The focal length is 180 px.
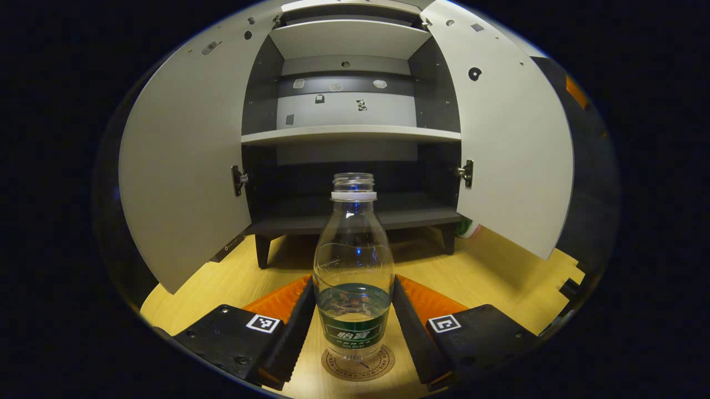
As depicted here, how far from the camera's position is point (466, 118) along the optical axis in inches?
11.13

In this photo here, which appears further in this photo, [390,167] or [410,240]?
[390,167]

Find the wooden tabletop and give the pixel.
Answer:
[500, 277]

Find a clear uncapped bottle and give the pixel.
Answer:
(354, 266)

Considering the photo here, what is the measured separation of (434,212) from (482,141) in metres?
0.20

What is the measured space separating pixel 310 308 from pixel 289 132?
0.997ft

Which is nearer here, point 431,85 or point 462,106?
point 462,106

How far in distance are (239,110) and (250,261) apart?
1.354 feet

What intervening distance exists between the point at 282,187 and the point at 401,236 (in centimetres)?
41.5

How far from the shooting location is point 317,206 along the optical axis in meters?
0.44

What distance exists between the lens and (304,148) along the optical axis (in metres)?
0.51

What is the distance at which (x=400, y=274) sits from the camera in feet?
1.16

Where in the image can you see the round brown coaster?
(383, 366)

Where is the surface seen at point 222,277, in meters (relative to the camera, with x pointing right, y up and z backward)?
(-0.323, -0.211, -0.304)

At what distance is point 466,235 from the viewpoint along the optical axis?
46.0cm

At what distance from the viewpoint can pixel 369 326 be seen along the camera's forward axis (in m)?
0.10

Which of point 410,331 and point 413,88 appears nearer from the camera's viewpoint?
point 410,331

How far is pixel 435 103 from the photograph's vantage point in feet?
1.34

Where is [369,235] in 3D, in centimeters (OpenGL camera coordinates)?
(0.9, -2.3, -10.5)

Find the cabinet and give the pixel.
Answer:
[349, 132]

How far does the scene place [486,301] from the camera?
22.1 centimetres
